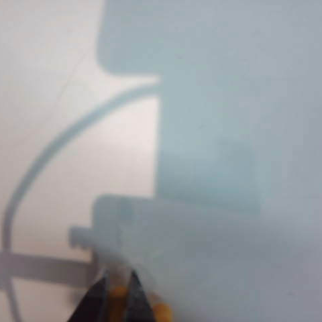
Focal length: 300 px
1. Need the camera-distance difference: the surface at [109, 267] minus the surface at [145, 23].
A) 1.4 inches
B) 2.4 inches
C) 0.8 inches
C)
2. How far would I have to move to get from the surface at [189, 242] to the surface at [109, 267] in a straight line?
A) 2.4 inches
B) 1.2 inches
B)
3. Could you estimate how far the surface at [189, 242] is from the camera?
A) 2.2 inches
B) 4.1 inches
B)
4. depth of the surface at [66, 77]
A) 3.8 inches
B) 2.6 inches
A)
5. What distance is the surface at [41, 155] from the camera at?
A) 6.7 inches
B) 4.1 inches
B)
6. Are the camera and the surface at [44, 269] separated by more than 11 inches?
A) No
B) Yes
A)
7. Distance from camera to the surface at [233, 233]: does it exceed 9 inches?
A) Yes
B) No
B)
